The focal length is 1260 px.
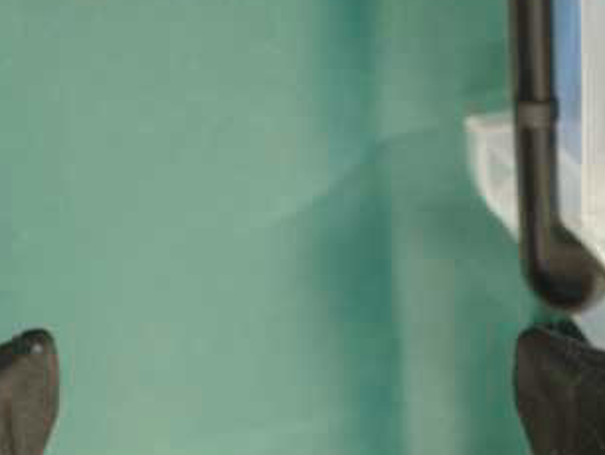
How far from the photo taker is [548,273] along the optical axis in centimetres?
28.8

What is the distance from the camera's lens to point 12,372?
14.4 cm

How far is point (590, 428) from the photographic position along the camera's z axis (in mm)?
133

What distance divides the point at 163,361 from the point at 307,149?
0.08 metres

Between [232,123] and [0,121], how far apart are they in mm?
65

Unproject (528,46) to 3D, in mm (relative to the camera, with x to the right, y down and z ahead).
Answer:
(48, -38, 270)

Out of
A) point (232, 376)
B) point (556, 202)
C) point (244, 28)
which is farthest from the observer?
point (232, 376)

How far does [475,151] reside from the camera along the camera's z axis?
1.203ft

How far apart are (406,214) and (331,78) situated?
0.158 feet

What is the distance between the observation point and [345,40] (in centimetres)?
35.6

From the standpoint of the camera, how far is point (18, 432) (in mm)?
148

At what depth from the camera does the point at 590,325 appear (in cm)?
29.4

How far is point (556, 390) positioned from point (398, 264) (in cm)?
23.8

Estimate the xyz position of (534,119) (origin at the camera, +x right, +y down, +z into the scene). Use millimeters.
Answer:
(50, -23, 273)

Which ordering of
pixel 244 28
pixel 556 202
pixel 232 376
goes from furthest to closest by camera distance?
pixel 232 376, pixel 244 28, pixel 556 202

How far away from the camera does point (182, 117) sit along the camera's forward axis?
1.174ft

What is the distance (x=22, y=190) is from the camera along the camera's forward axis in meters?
0.36

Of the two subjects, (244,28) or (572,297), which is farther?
(244,28)

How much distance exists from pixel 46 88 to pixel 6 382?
218 millimetres

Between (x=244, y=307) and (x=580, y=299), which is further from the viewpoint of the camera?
(x=244, y=307)

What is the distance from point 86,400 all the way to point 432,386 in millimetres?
109

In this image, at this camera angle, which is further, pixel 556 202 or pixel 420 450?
pixel 420 450

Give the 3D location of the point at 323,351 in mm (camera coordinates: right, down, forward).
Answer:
(6, 38, 390)
